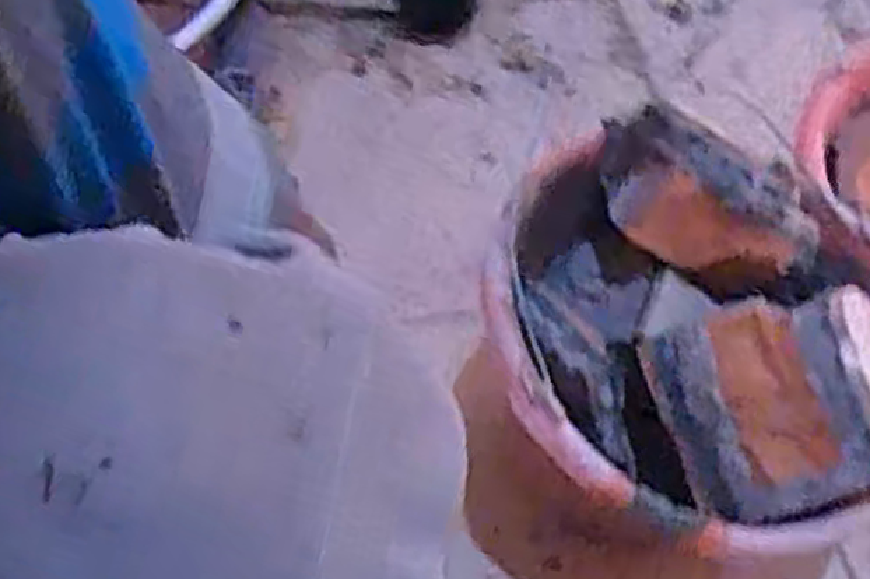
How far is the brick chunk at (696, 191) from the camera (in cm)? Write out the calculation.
Endpoints: (604, 131), (816, 256)
Physical size ~ 13.0 cm
Size in pixels = sqrt((816 - 604)**2 + (256 - 131)**2) = 246 px
Focal length ~ 1050 px
Depth = focal length * physical size / size in pixels = 1050 * 13.0 / 246 = 55.5 cm
